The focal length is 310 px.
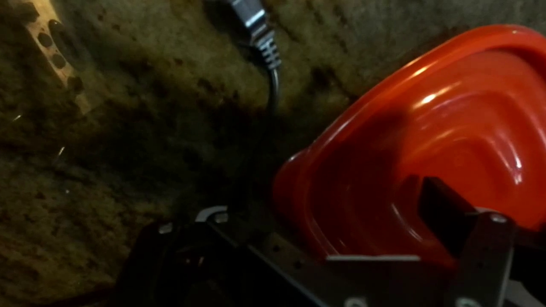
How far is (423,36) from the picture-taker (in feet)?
0.480

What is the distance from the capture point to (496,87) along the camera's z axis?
15.4 centimetres

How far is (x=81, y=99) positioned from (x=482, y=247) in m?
0.171

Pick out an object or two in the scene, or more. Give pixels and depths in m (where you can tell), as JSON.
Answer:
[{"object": "dark stone counter", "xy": [140, 170], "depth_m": 0.166}, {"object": "cable plug", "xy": [251, 17]}]

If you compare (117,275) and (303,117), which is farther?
(117,275)

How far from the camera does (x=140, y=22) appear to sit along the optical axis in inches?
5.37

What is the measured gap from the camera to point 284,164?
169 mm

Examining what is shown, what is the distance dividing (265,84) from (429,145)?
0.091m

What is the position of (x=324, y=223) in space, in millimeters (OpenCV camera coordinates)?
(28, 38, 175)

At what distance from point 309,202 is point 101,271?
136 millimetres

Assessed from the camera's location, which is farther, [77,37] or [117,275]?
[117,275]

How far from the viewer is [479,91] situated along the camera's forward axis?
0.154 m

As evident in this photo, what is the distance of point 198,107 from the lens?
0.154 metres

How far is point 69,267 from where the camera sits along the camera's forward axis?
190 millimetres

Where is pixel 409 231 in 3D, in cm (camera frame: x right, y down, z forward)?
(7.8, 4.5, 18.3)

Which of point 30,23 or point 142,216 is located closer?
point 30,23

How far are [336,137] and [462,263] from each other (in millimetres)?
82

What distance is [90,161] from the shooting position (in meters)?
0.162
